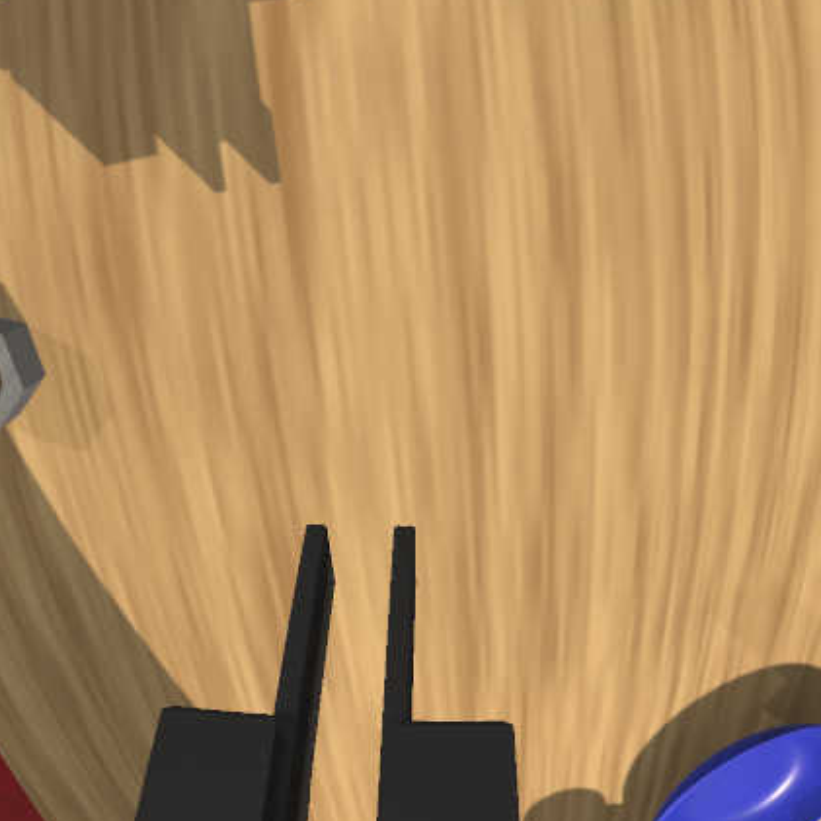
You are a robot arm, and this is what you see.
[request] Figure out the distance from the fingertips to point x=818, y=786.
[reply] About 272 mm.
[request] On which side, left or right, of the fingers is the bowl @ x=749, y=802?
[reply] Right.
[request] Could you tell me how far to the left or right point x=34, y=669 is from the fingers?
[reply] It's 122 mm left.
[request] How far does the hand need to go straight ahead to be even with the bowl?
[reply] 23 mm or so.
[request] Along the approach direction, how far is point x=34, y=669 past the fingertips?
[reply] Something like 30 mm.
